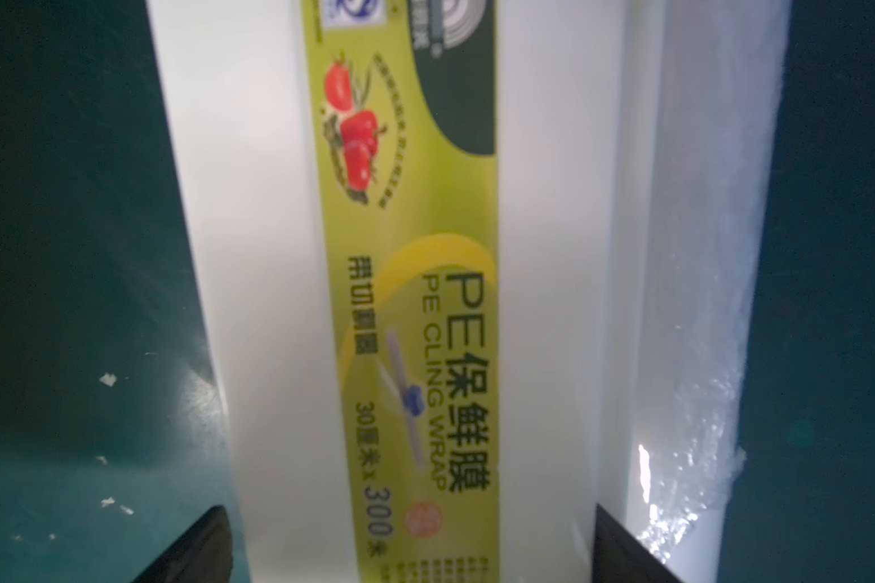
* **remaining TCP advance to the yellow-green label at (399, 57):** 7 mm.
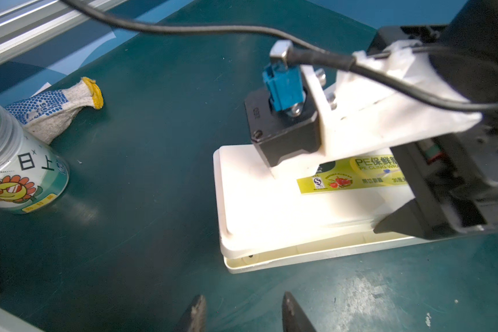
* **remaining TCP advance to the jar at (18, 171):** 105 mm.
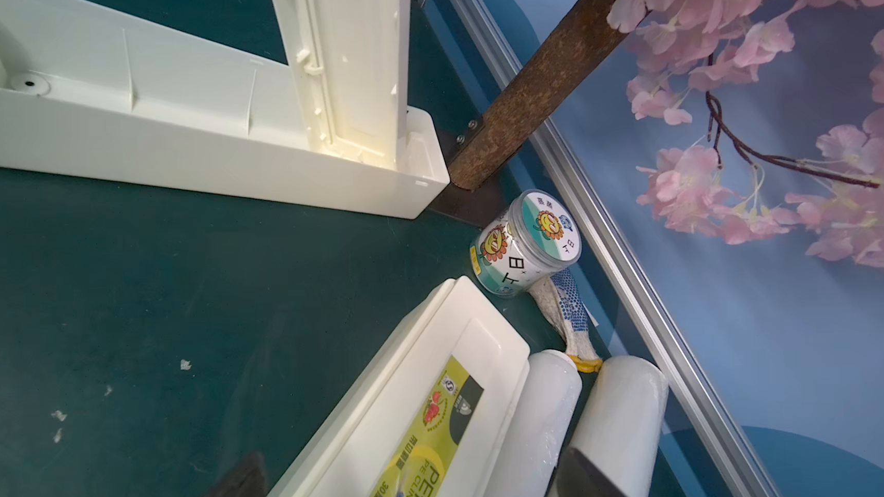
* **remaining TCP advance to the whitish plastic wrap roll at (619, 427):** 184 mm.
